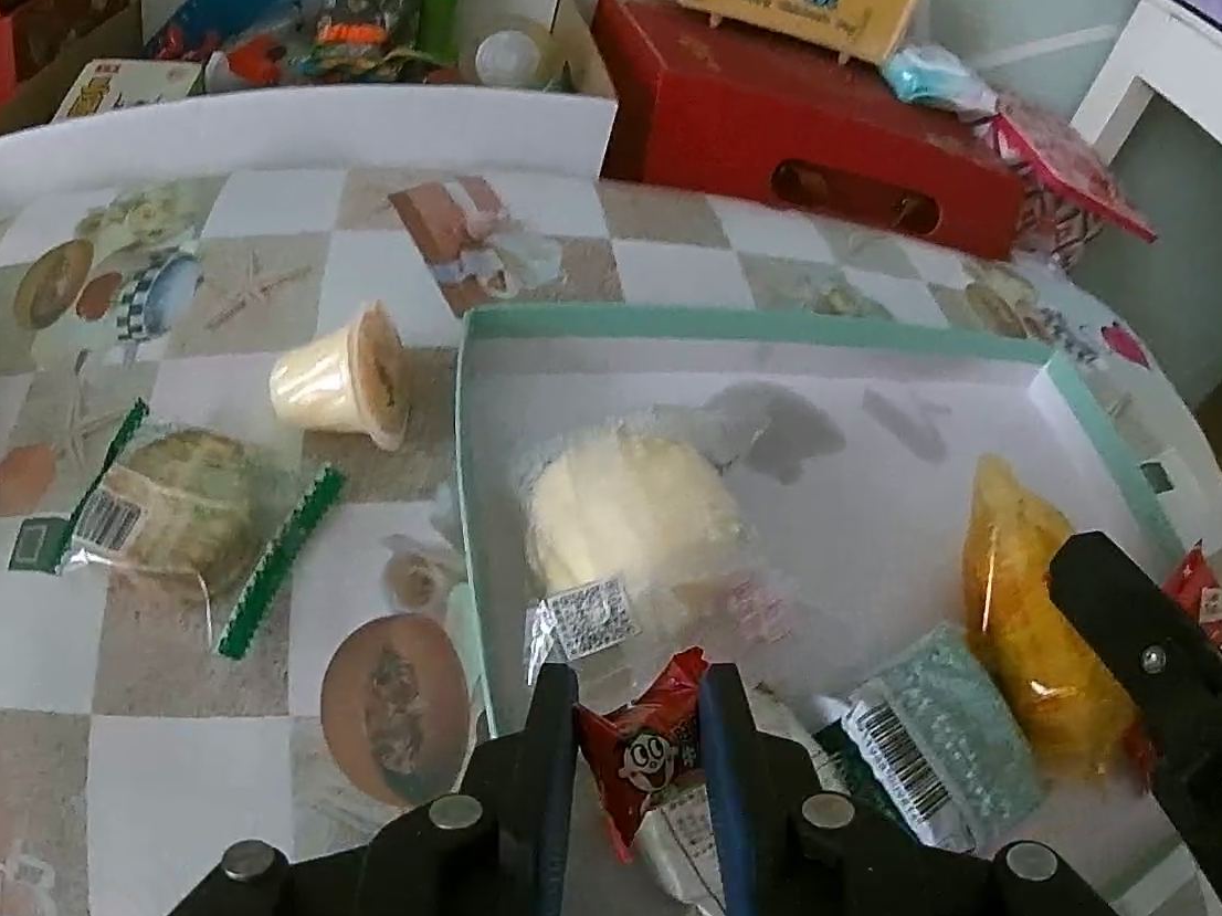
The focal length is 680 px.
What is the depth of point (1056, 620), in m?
0.171
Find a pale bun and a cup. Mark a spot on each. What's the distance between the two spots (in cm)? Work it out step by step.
Pale bun: pixel (630, 515), depth ≈ 16.1 cm
Cup: pixel (343, 388), depth ≈ 18.0 cm
Difference across the image ≈ 9.0 cm
Depth difference = 18.0 − 16.1 = 1.9 cm
Distance = √(difference across the image² + depth difference²) = √(9.0² + 1.9²) = 9.2 cm
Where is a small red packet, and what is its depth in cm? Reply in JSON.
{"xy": [635, 764], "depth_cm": 11.5}
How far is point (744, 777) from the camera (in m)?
0.085
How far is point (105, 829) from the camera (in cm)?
11.9
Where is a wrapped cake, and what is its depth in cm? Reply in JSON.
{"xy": [182, 515], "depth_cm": 15.5}
